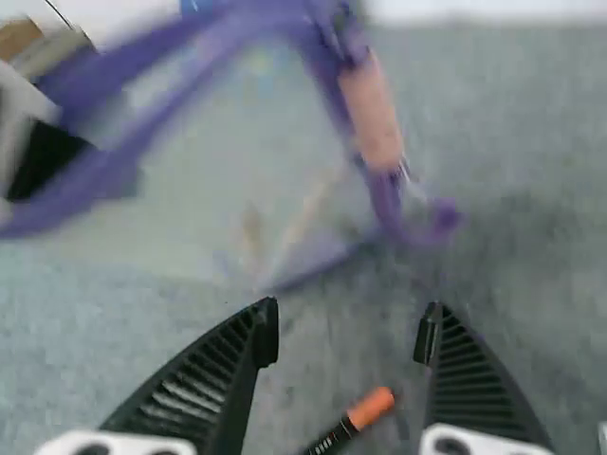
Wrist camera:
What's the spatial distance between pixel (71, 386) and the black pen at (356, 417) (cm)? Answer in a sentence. The estimated distance from the black pen at (356, 417) to pixel (71, 386) is 22.6 centimetres.
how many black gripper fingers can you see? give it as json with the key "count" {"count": 2}
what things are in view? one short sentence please there's a see-through bag-like thing with purple edging, a black and orange pen-like object, and two black gripper fingers over a grey surface.
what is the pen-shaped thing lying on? the grey surface
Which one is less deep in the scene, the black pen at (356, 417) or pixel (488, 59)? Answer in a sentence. In the comparison between the black pen at (356, 417) and pixel (488, 59), the closer to the camera is the black pen at (356, 417).
